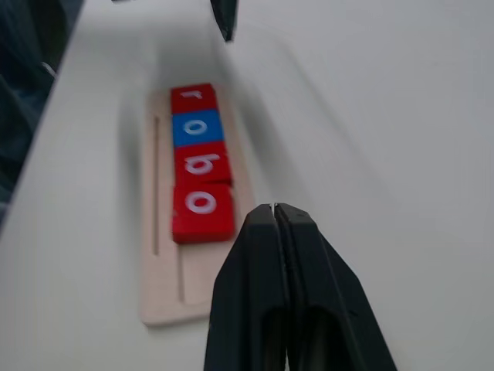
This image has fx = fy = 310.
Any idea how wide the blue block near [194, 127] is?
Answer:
3.1 centimetres.
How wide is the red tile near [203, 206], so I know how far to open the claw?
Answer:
3.1 centimetres.
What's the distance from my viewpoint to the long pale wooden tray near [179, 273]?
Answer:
15.2 centimetres.
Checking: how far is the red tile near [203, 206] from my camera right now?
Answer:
15.9 centimetres.
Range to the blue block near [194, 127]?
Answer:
19.4 centimetres.
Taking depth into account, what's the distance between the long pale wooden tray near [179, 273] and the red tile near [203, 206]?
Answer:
3.6 centimetres.
